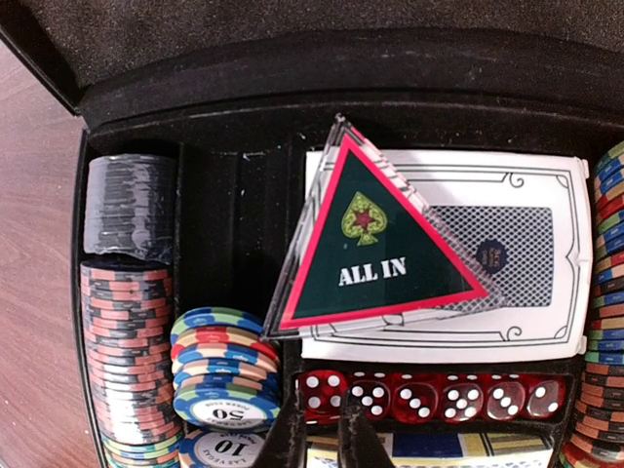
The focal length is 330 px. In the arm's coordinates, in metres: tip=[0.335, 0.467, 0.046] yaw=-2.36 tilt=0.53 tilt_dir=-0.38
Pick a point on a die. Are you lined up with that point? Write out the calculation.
Die: pixel (324, 387)
Going straight down, the gripper lands at: (325, 403)
Gap right in the image ≈ -0.001 m
Gap up in the image ≈ 0.006 m
Image right, in the arm's axes = (cos(yaw), sin(yaw)) = (cos(-2.36), sin(-2.36)) = (-0.710, -0.704)
Image up, in the arm's axes = (-sin(yaw), cos(yaw)) = (0.704, -0.710)
Move = gap right × image right + gap up × image up = -0.001 × (-0.710, -0.704) + 0.006 × (0.704, -0.710) = (0.005, -0.004) m
New position = tip + move = (0.335, 0.467) + (0.005, -0.004) = (0.340, 0.463) m
Length of the move = √(0.005² + (-0.004)²) = 0.006 m
Lined up (within 0.02 m)? 0.006 < 0.02, so yes
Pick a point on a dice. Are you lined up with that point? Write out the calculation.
Dice: pixel (414, 394)
Going straight down, the gripper lands at: (325, 403)
Gap right in the image ≈ 0.028 m
Gap up in the image ≈ 0.002 m
Image right, in the arm's axes = (cos(yaw), sin(yaw)) = (cos(-2.36), sin(-2.36)) = (-0.710, -0.704)
Image up, in the arm's axes = (-sin(yaw), cos(yaw)) = (0.704, -0.710)
Move = gap right × image right + gap up × image up = 0.028 × (-0.710, -0.704) + 0.002 × (0.704, -0.710) = (-0.018, -0.021) m
New position = tip + move = (0.335, 0.467) + (-0.018, -0.021) = (0.317, 0.446) m
Length of the move = √((-0.018)² + (-0.021)²) = 0.028 m
Lined up (within 0.02 m)? 0.028 ≥ 0.02, so no
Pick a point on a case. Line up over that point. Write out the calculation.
Case: pixel (239, 111)
Going straight down, the gripper lands at: (325, 403)
Gap right in the image ≈ -0.020 m
Gap up in the image ≈ 0.090 m
Image right, in the arm's axes = (cos(yaw), sin(yaw)) = (cos(-2.36), sin(-2.36)) = (-0.710, -0.704)
Image up, in the arm's axes = (-sin(yaw), cos(yaw)) = (0.704, -0.710)
Move = gap right × image right + gap up × image up = -0.020 × (-0.710, -0.704) + 0.090 × (0.704, -0.710) = (0.078, -0.050) m
New position = tip + move = (0.335, 0.467) + (0.078, -0.050) = (0.413, 0.417) m
Length of the move = √(0.078² + (-0.050)²) = 0.093 m
Lined up before the move (within 0.02 m)? 0.093 ≥ 0.02, so no
